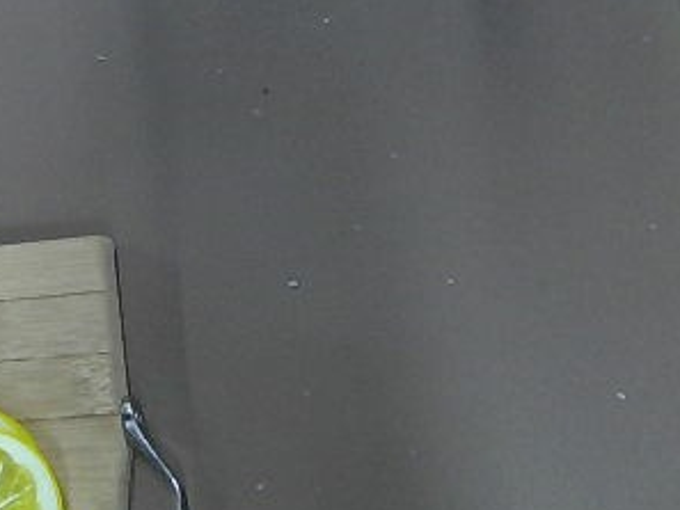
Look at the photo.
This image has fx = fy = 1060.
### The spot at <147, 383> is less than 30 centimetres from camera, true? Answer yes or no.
No.

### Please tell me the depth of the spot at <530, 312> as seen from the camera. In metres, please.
0.381 metres.

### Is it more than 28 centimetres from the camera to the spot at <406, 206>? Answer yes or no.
Yes.

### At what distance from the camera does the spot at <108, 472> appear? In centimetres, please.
37.5 centimetres.

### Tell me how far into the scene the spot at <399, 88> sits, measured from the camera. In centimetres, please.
38.5 centimetres.

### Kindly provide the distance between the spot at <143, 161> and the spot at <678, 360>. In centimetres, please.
20.1 centimetres.

